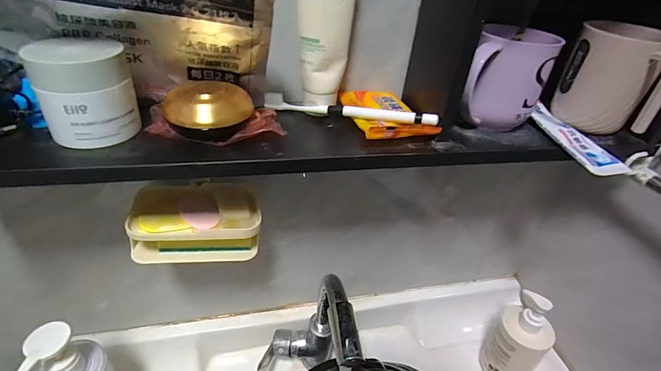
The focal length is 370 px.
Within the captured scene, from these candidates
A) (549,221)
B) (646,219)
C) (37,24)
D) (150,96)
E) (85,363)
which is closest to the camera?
(37,24)

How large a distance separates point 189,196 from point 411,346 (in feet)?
1.614

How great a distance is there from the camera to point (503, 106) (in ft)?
1.242

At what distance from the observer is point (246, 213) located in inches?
16.24

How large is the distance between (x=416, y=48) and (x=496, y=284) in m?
0.519

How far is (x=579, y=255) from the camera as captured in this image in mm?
598

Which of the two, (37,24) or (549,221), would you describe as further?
(549,221)

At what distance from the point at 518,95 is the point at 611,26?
13.8 cm

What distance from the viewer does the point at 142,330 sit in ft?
1.931

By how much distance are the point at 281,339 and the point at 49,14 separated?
1.649 feet

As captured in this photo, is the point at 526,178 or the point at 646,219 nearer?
the point at 646,219

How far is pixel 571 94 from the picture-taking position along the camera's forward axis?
41.2cm

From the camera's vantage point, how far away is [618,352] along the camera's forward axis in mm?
544

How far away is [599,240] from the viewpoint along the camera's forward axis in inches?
22.24

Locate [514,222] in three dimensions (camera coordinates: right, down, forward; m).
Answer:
(0.344, 0.069, 0.689)

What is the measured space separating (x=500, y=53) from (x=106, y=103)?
35.4 cm

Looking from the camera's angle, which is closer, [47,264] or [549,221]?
[47,264]

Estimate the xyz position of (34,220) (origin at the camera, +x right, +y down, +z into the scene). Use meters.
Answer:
(-0.374, 0.045, 0.465)

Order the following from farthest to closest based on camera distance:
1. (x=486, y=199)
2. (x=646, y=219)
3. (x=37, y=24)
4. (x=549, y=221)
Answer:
(x=486, y=199), (x=549, y=221), (x=646, y=219), (x=37, y=24)

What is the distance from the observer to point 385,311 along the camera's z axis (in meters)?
0.679

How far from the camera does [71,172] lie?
0.308 metres

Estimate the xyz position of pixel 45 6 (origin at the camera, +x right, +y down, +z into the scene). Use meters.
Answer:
(-0.232, -0.146, 0.300)

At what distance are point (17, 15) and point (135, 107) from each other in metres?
0.110
